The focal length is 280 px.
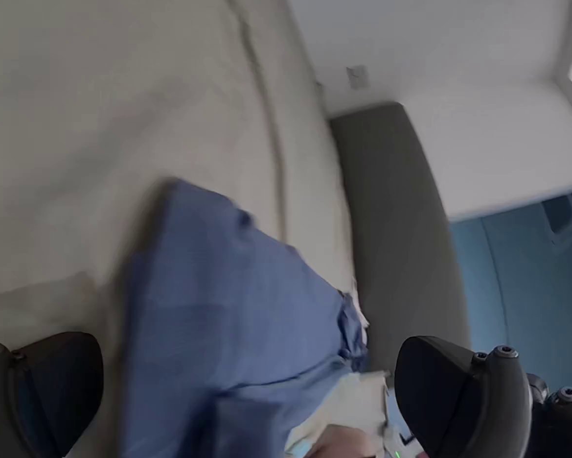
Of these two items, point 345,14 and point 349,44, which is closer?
point 345,14

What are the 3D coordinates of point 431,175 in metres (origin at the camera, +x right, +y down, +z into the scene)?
(0.756, -0.260, 1.307)

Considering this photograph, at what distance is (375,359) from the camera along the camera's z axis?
1082 mm

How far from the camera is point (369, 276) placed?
1.234 metres

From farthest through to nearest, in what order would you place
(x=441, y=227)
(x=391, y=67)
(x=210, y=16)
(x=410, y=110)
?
(x=410, y=110), (x=391, y=67), (x=441, y=227), (x=210, y=16)

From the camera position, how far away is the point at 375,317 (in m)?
1.154

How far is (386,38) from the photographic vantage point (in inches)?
46.71

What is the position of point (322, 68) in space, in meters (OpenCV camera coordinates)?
(0.224, -0.879, 1.372)

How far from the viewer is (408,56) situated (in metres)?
1.272

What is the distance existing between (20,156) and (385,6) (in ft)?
5.020

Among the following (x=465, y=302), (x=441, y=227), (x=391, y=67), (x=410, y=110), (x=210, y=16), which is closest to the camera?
(x=210, y=16)

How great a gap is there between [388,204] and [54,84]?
1.403m

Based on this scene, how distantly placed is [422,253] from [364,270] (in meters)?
0.281

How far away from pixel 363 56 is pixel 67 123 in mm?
1602

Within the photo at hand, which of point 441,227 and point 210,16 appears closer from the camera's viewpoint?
point 210,16

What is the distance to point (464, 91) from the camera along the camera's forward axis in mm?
1466

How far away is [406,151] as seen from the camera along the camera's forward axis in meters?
1.410

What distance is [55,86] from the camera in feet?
0.201

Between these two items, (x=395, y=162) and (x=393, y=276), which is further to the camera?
(x=395, y=162)

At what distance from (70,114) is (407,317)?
1266 millimetres

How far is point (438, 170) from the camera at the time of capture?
4.528ft

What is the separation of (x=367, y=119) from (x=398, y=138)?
245 millimetres

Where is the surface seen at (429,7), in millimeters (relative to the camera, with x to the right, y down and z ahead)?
(766, -1070, 985)
